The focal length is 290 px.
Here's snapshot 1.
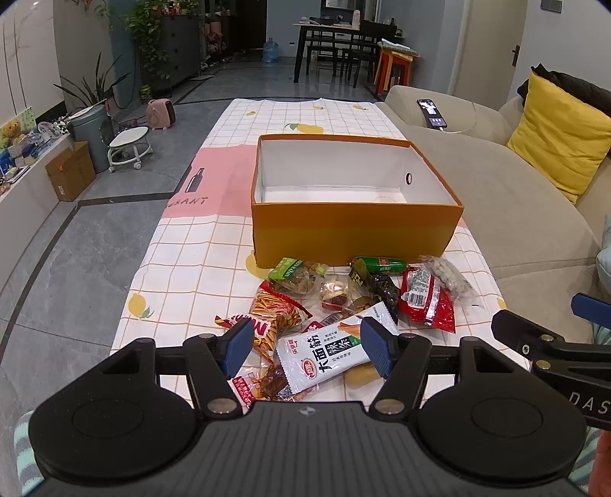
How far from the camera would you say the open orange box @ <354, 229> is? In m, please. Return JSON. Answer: {"value_m": 0.367}
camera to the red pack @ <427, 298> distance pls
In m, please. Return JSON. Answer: {"value_m": 0.344}
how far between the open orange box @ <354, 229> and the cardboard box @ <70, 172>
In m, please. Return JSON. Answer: {"value_m": 1.602}
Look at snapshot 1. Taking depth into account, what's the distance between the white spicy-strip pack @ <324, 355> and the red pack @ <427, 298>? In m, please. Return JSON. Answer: {"value_m": 0.155}
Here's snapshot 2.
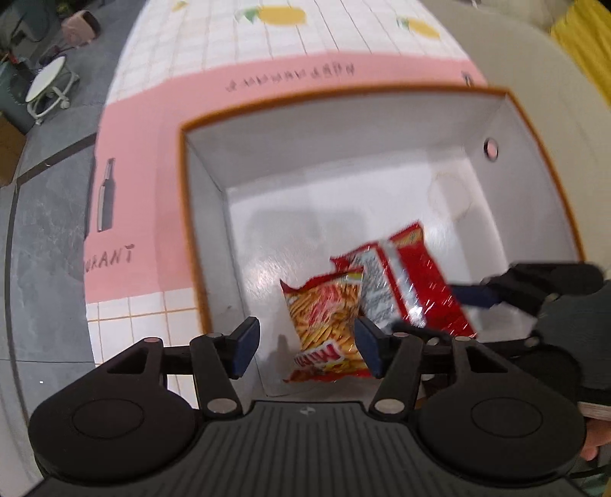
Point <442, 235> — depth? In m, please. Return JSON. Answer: {"value_m": 0.271}
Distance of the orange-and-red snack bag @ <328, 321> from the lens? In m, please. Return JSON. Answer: {"value_m": 0.198}
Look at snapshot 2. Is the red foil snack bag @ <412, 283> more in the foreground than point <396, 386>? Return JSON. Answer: {"value": false}
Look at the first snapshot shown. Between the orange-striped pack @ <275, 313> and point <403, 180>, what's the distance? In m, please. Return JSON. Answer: {"value_m": 0.402}
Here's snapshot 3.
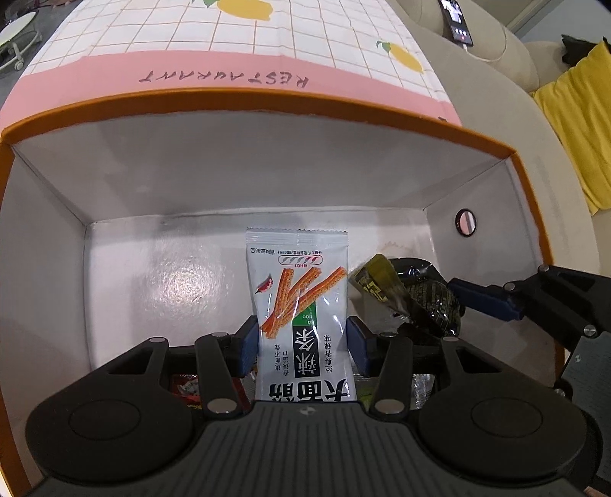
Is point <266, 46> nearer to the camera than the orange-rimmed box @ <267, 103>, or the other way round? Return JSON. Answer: {"value": "orange-rimmed box @ <267, 103>"}
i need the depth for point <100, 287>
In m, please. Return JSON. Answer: {"value_m": 0.153}
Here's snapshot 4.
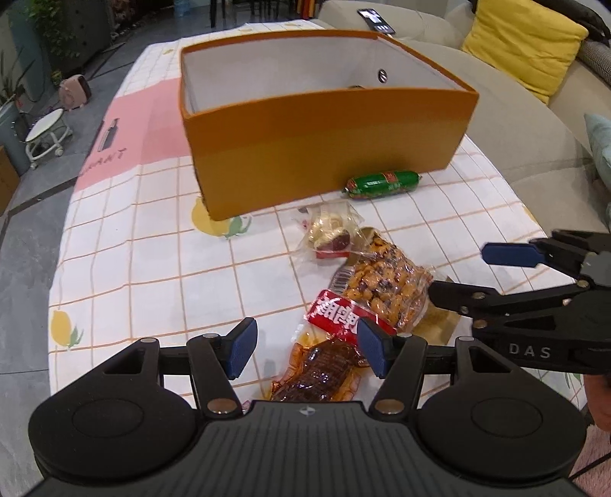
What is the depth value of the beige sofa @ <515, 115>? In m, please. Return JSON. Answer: {"value_m": 0.474}
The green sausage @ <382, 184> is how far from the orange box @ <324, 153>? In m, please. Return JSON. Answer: {"value_m": 0.070}
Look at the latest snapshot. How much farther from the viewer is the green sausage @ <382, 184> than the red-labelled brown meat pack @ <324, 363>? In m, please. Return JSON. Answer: {"value_m": 0.091}
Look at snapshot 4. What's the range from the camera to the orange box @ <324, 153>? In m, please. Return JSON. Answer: {"value_m": 0.236}
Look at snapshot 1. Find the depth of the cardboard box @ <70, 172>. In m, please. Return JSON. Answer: {"value_m": 1.110}
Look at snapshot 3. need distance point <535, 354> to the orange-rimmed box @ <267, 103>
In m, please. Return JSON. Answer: {"value_m": 0.223}
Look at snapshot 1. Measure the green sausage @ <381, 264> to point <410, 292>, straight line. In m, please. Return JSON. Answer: {"value_m": 0.062}
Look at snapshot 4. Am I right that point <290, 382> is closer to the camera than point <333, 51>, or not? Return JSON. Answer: {"value": true}
